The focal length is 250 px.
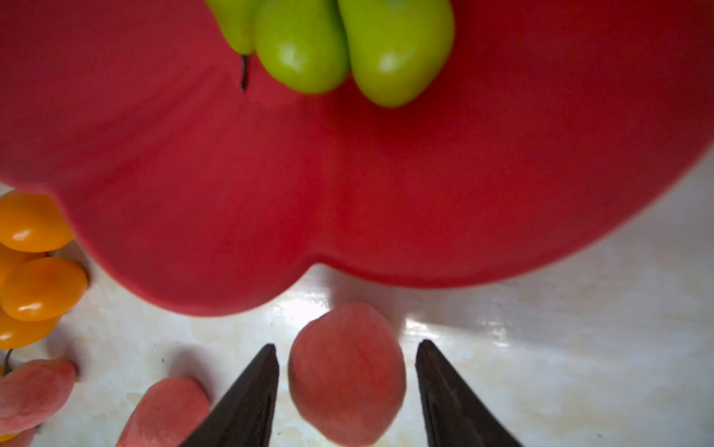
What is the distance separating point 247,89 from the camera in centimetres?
10.6

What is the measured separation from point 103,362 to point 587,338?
0.905ft

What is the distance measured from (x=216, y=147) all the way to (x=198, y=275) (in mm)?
48

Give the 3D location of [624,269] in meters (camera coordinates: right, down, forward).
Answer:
(0.096, 0.018, 0.087)

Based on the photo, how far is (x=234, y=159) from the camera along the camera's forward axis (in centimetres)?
9.4

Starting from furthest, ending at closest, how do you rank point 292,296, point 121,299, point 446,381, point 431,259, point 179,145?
1. point 121,299
2. point 292,296
3. point 179,145
4. point 446,381
5. point 431,259

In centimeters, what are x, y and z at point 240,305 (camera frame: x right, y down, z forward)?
(-2.7, 2.2, 6.3)

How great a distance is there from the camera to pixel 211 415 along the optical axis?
0.064 meters

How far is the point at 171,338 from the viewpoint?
5.95 inches

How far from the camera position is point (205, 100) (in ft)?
0.342

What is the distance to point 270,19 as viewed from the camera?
7.2 cm

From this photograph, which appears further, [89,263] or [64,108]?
[89,263]

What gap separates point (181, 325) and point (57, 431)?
0.190m

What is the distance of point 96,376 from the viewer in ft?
0.583

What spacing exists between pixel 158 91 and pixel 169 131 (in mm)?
23

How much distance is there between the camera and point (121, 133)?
9.4cm

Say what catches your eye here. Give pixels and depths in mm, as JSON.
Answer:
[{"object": "pink-red peach", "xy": [348, 375], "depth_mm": 80}]

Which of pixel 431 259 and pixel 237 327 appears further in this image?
pixel 237 327
